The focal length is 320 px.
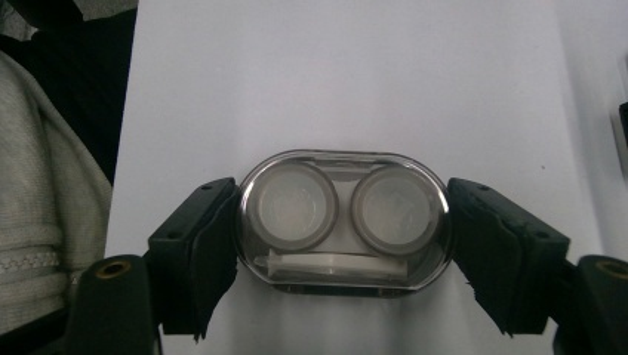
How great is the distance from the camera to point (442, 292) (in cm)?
10.4

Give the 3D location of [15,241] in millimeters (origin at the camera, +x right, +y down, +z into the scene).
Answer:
(-114, 25, 122)

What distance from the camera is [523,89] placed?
119 mm

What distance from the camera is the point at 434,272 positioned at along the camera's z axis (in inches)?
3.17

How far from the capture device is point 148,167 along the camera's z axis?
0.370ft

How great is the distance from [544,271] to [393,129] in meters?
0.067

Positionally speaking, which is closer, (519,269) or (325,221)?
(519,269)

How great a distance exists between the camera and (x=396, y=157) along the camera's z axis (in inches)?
3.46

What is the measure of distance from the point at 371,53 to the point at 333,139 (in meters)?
0.037

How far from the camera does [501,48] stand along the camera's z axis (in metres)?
0.122

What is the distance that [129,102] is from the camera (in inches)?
4.64

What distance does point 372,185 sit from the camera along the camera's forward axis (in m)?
0.090

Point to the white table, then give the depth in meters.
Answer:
(347, 82), 0.119 meters

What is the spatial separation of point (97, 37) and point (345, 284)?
0.863ft

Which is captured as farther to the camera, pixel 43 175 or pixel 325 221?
pixel 43 175

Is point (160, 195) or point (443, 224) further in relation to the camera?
point (160, 195)

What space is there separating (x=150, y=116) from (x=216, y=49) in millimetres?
35

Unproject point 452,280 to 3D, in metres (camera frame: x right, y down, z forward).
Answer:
(0.045, 0.034, 0.105)
